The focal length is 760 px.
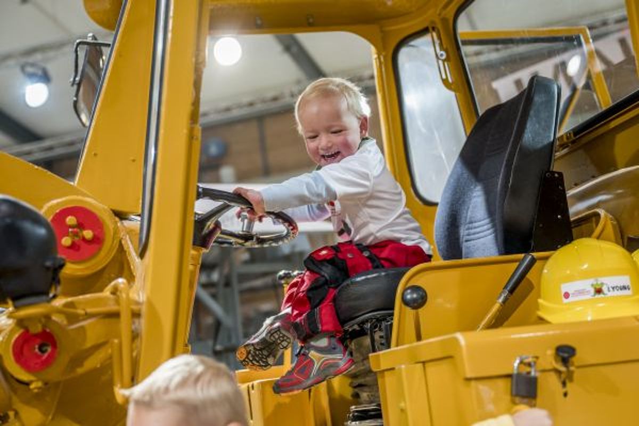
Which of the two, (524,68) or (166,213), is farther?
(524,68)

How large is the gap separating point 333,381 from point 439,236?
0.63m

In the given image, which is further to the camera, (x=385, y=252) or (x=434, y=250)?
(x=434, y=250)

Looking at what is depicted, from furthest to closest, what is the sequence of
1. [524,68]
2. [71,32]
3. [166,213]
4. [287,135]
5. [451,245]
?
[287,135], [71,32], [524,68], [451,245], [166,213]

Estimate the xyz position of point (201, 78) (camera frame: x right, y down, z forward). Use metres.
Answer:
(-0.27, -0.31, 1.76)

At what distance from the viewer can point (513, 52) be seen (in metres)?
3.06

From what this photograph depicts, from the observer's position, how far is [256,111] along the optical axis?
863 cm

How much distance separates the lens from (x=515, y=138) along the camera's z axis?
7.02ft

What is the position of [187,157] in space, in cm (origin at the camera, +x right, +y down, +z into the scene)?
(-29, -12, 167)

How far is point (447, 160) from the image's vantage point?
3.13 m

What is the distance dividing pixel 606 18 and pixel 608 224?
37.1 inches

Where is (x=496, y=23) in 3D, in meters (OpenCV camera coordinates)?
(0.71, -0.76, 3.05)

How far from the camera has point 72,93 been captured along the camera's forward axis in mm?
8250

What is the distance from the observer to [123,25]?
2232 millimetres

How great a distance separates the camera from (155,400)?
1.33 m

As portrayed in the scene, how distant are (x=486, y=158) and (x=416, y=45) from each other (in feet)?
3.12

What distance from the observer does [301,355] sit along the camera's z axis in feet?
6.95

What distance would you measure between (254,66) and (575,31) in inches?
210

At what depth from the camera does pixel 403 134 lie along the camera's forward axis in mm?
3186

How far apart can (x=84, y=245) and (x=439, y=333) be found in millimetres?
944

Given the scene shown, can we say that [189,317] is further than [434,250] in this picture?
No

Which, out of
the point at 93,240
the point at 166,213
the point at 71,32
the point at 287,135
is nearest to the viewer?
the point at 166,213

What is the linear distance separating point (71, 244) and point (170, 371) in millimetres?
746
